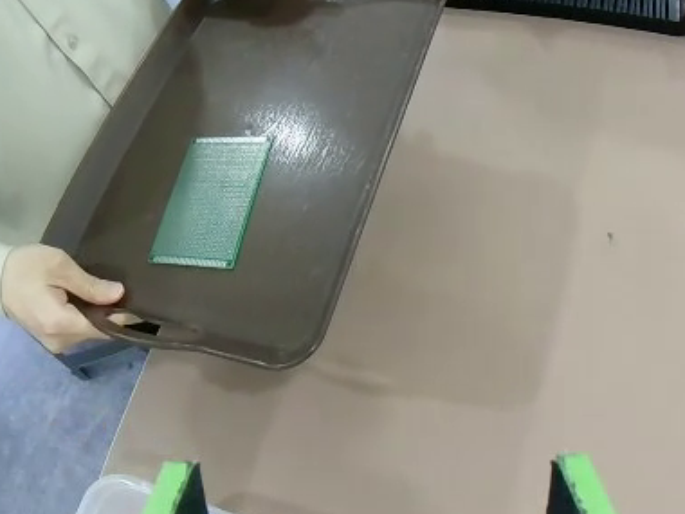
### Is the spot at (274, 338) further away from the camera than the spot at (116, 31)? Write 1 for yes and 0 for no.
0

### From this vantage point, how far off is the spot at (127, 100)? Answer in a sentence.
The camera sees the spot at (127, 100) at a depth of 58.8 centimetres.

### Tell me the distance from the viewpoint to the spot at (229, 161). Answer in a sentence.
As far as I can tell, the spot at (229, 161) is 53.8 centimetres from the camera.

